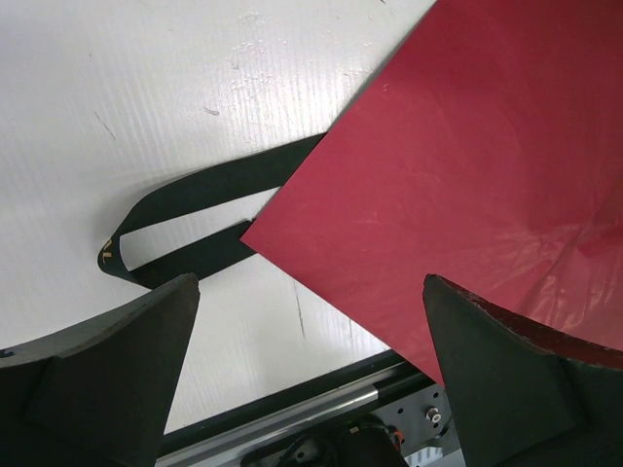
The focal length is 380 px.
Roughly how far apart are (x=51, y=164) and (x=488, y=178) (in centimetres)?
30.5

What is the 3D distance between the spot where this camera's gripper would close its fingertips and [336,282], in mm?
143

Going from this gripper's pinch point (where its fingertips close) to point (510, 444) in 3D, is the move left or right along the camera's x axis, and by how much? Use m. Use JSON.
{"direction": "right", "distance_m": 0.045}

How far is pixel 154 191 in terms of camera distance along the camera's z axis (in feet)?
0.700

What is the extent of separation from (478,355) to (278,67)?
19.6 centimetres

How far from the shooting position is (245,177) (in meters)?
0.237

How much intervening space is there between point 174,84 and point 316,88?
85mm

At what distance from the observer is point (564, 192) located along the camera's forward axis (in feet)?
1.150

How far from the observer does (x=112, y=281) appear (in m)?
0.230

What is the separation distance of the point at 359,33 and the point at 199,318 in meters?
0.213

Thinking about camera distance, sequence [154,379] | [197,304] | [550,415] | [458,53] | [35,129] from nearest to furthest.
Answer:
[550,415]
[154,379]
[197,304]
[35,129]
[458,53]

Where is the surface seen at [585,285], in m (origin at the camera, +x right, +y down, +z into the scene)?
(0.292, 0.050, 0.409)

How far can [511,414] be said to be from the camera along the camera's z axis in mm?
83

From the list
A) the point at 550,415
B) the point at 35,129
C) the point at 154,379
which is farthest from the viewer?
the point at 35,129

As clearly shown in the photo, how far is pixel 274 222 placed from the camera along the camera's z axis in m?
0.257

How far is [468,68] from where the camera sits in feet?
0.903

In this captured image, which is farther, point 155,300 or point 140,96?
point 140,96

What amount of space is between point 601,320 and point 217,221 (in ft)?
1.498

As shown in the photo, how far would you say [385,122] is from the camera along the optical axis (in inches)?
10.41

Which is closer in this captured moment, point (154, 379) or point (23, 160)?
point (154, 379)

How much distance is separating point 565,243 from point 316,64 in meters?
0.301

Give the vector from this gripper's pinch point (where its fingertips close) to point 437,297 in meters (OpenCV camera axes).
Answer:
(0.044, 0.003, -0.017)

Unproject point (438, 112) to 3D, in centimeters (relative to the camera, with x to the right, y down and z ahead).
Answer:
(9.0, -9.3, 27.7)

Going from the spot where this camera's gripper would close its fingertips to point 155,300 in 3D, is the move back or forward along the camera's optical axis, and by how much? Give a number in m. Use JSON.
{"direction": "back", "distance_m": 0.037}

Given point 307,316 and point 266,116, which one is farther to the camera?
point 307,316

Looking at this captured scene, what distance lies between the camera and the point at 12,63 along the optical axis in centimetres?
18.2

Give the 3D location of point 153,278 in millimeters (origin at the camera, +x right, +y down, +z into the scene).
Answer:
(-99, 24, 232)
